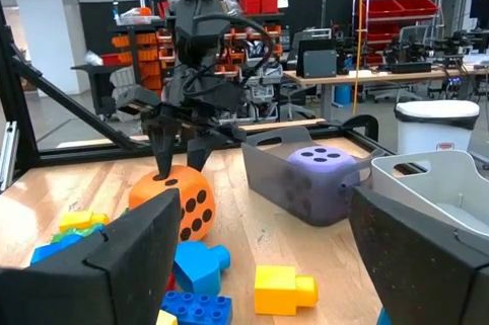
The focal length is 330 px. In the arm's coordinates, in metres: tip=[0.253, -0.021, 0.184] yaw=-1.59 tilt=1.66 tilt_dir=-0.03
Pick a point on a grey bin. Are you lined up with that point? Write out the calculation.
Grey bin: at (312, 193)
Spot straight below the gripper: below the image
Offset right in the image ≈ 0.084 m
Offset up in the image ≈ 0.292 m
Image right, in the arm's axes = (cos(yaw), sin(yaw)) = (cos(-1.59), sin(-1.59)) = (-0.019, -1.000)
Image up, in the arm's axes = (-sin(yaw), cos(yaw)) = (1.000, -0.019)
Move = offset right × image right + offset up × image up = 0.084 × (-0.019, -1.000) + 0.292 × (1.000, -0.019) = (0.290, -0.090) m
Goal = tip + move = (0.253, -0.021) + (0.290, -0.090) = (0.543, -0.111) m
Distance to move = √(0.290² + (-0.090)²) = 0.304 m
Lined up (within 0.02 m)? 0.304 ≥ 0.02, so no
